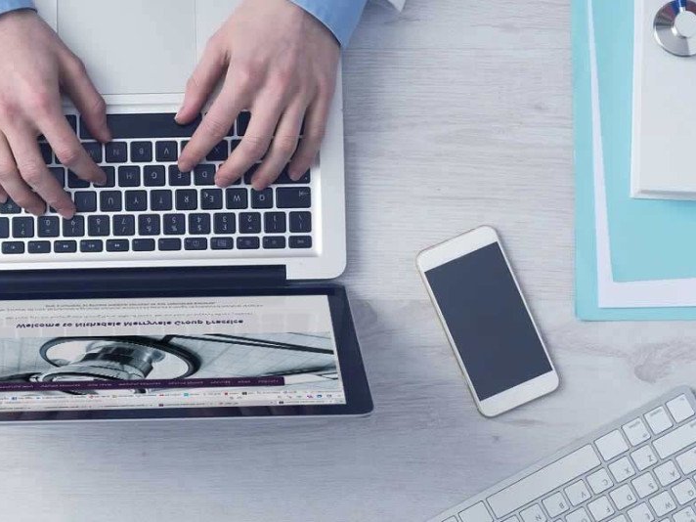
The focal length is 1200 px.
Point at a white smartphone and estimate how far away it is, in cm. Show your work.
Pixel: (488, 321)
Opposite edges: (452, 239), (524, 403)
Apparent span = sqrt((524 - 452)^2 + (403 - 239)^2) = 179 px
Physical span ≈ 13.7 cm
Depth = focal length * physical span / apparent span = 1200 * 13.7 / 179 = 91.8 cm
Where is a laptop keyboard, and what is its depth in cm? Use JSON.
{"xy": [136, 202], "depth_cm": 87.7}
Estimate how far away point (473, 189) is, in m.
0.93
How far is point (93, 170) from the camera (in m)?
0.85
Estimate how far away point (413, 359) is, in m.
0.92
